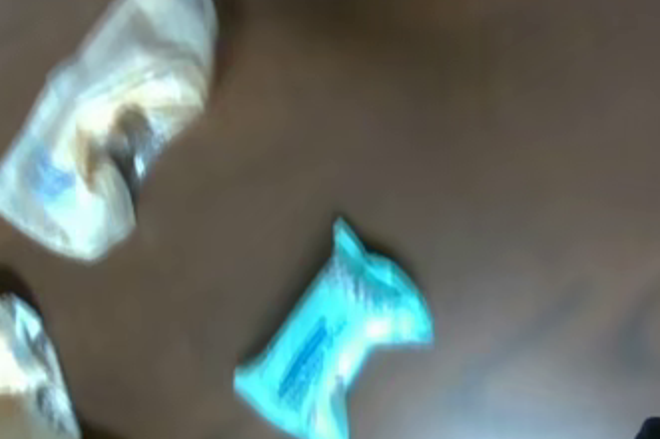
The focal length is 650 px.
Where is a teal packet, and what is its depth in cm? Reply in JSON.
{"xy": [361, 312], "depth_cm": 36.3}
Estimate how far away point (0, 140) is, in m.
0.496
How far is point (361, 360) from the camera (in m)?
0.407
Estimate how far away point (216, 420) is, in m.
0.433
